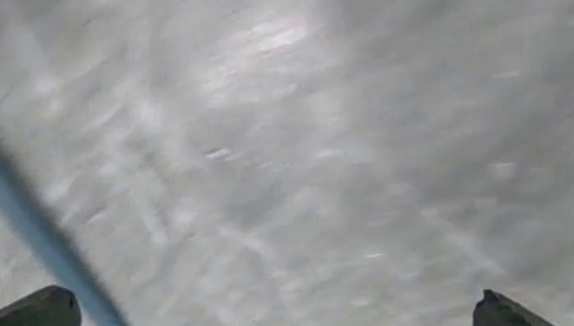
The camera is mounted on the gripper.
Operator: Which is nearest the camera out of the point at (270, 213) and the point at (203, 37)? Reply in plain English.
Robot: Weighing the point at (270, 213) against the point at (203, 37) for camera distance, the nearer is the point at (203, 37).
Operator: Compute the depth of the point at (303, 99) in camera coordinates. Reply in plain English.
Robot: In camera coordinates, the point at (303, 99) has a depth of 191 mm.
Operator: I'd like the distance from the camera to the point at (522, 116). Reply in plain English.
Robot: The z-distance from the camera to the point at (522, 116) is 198 mm.
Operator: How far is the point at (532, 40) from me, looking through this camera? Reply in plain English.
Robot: The distance between the lens and the point at (532, 40) is 184 mm.
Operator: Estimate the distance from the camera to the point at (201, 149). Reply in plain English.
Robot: The point at (201, 149) sits 198 mm from the camera.
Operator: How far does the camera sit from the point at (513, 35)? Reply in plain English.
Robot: The distance between the camera and the point at (513, 35) comes out to 182 mm.
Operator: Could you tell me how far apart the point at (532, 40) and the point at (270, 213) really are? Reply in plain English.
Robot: The 3D distance between the point at (532, 40) and the point at (270, 213) comes to 88 mm.
